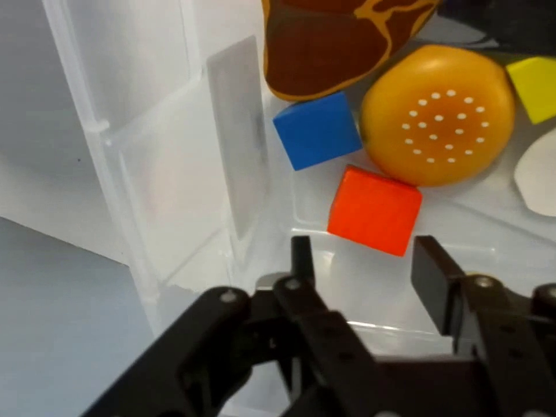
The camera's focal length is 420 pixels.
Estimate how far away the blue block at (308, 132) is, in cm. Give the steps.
Actual size ≈ 3.7 cm
Endpoints: (281, 142), (353, 118)
Size in the image = √((353 − 281)² + (142 − 118)²) = 76 px
Depth = focal length × actual size ÷ size in the image = 420 × 3.7 ÷ 76 = 20.4 cm
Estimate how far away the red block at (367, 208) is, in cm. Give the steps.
Actual size ≈ 4.5 cm
Endpoints: (335, 197), (415, 225)
Size in the image = √((415 − 335)² + (225 − 197)²) = 85 px
Depth = focal length × actual size ÷ size in the image = 420 × 4.5 ÷ 85 = 22.2 cm
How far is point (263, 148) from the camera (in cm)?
24.0
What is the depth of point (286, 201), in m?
0.28
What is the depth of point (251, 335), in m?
0.12
